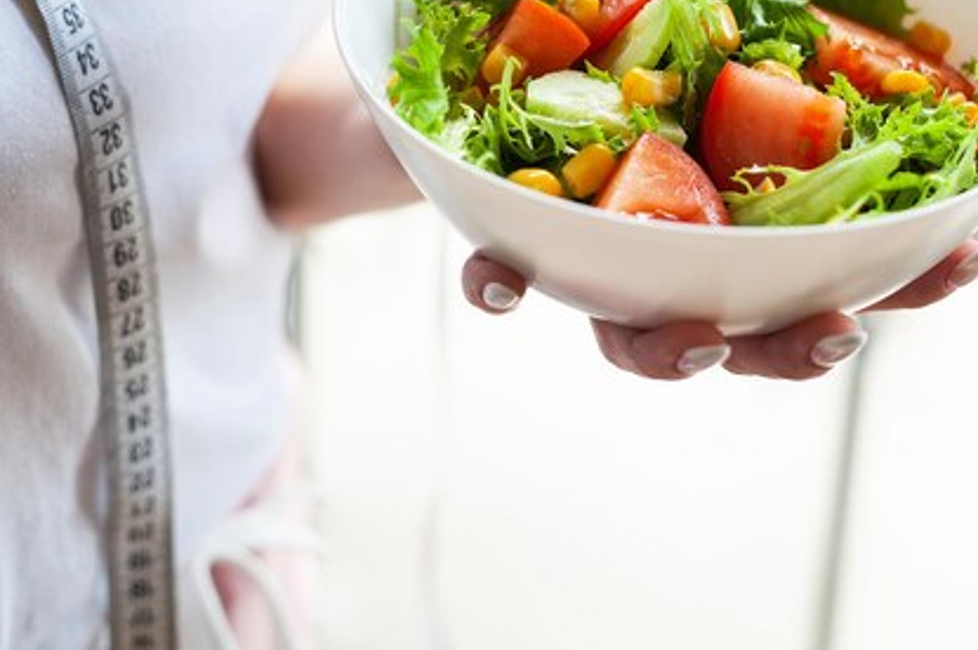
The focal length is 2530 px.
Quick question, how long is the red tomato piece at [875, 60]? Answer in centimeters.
4.4 cm
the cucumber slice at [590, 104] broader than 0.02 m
yep
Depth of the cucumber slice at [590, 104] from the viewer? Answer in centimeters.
64.4 cm
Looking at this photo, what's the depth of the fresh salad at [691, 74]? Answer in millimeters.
651 mm
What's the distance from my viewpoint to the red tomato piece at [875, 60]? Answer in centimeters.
67.1 cm
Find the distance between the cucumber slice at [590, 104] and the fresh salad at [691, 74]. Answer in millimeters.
28 mm
